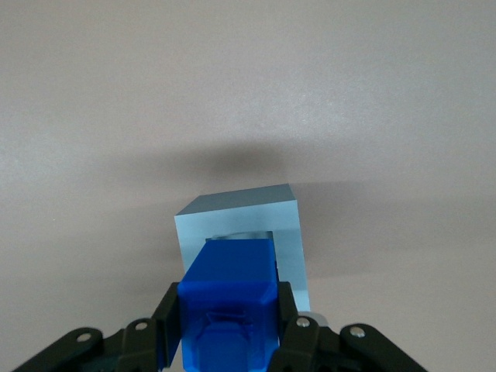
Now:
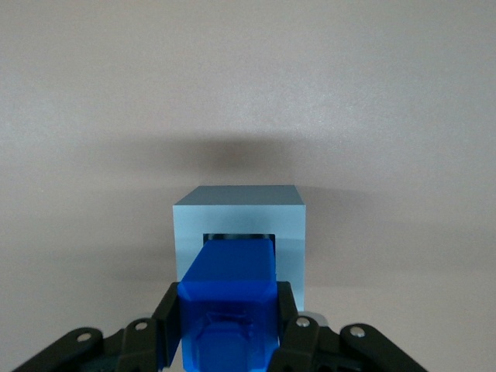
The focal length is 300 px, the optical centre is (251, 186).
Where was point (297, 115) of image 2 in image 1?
[281, 118]
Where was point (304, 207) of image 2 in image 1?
[295, 202]
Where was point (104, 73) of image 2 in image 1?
[98, 102]
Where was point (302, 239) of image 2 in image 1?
[298, 232]
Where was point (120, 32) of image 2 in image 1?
[108, 63]
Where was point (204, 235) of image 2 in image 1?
[207, 240]
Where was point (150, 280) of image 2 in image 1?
[165, 290]
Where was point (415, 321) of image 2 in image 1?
[422, 299]
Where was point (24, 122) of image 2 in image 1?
[30, 158]
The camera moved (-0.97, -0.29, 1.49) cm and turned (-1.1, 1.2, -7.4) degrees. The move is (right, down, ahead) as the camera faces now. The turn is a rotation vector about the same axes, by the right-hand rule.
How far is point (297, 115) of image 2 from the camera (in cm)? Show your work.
In image 1: (281, 118)
Lens distortion: small
Without the rotation = (281, 118) rotated by (1.1, -1.2, 7.4) degrees = (284, 116)
Disparity in x = 284 - 297 = -13 px
Pixels from centre = 284 - 251 = 33 px
Depth = (focal length * move right - pixels from centre * move ahead) / disparity = (300 * (-0.97) - 33 * 1.49) / (-13) = (-291 - 49.17) / (-13) = -340.17 / (-13) = 26.2 cm
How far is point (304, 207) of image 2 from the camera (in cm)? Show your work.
In image 1: (295, 202)
Lens distortion: small
Without the rotation = (295, 202) rotated by (1.1, -1.2, 7.4) degrees = (287, 201)
Disparity in x = 287 - 304 = -17 px
Pixels from centre = 287 - 251 = 36 px
Depth = (focal length * move right - pixels from centre * move ahead) / disparity = (300 * (-0.97) - 36 * 1.49) / (-17) = (-291 - 53.64) / (-17) = -344.64 / (-17) = 20.3 cm
